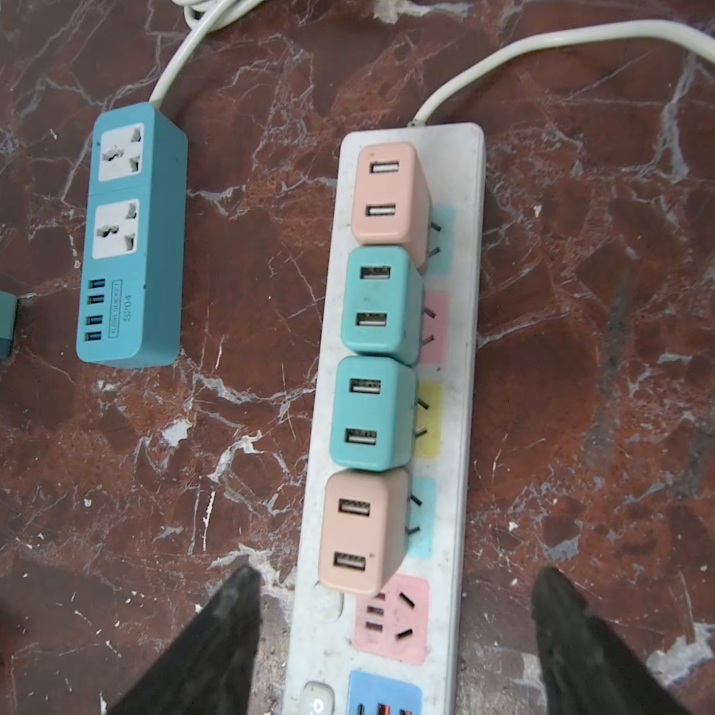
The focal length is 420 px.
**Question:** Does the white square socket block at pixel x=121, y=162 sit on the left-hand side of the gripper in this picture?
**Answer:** Yes.

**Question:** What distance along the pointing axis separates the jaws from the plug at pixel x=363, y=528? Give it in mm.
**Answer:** 50 millimetres.

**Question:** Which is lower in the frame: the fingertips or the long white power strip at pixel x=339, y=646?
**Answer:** The long white power strip at pixel x=339, y=646 is lower in the frame.

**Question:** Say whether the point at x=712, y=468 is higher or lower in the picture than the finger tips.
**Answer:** In the picture, the point at x=712, y=468 appears higher than the finger tips.

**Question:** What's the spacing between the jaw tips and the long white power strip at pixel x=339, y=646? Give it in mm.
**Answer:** My estimate: 131 millimetres.

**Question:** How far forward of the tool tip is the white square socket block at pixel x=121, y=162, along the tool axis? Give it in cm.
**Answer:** Approximately 23.3 centimetres.

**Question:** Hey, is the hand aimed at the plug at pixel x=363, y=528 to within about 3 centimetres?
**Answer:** No.

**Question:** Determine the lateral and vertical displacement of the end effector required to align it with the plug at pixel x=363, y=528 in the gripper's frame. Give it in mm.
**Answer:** It's 9 millimetres left and 40 millimetres down in the gripper's frame.

